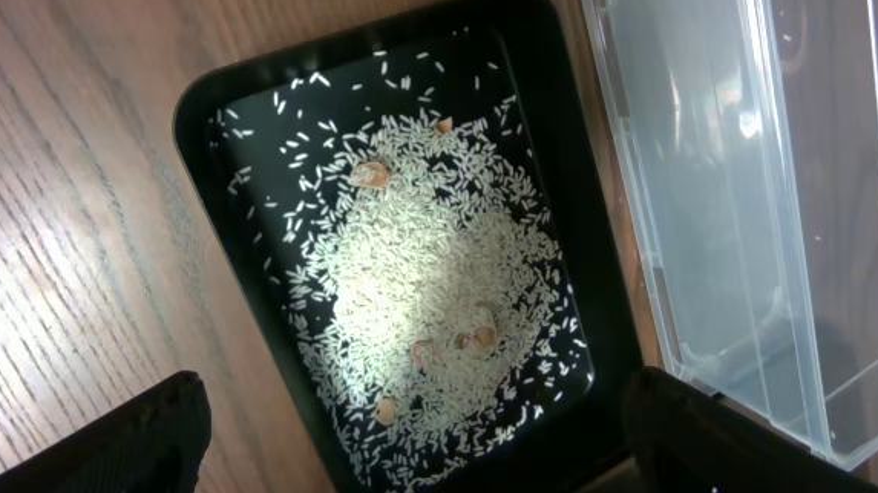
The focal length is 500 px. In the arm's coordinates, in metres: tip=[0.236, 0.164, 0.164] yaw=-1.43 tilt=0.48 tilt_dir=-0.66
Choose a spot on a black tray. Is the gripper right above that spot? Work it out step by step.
Black tray: pixel (564, 449)
Where the gripper would land: (294, 243)
Gap right in the image ~ 0.169 m
Gap up in the image ~ -0.143 m
Image right, in the arm's axes = (cos(yaw), sin(yaw)) = (cos(-1.43), sin(-1.43)) = (0.140, -0.990)
Image up, in the arm's axes = (-sin(yaw), cos(yaw)) = (0.990, 0.140)
Move = gap right * image right + gap up * image up = 0.169 * (0.140, -0.990) + (-0.143) * (0.990, 0.140) = (-0.118, -0.187) m
New position = tip + move = (0.236, 0.164) + (-0.118, -0.187) = (0.118, -0.023) m
Length of the move = sqrt((-0.118)**2 + (-0.187)**2) = 0.221 m
Lined up (within 0.02 m)? 0.221 >= 0.02, so no
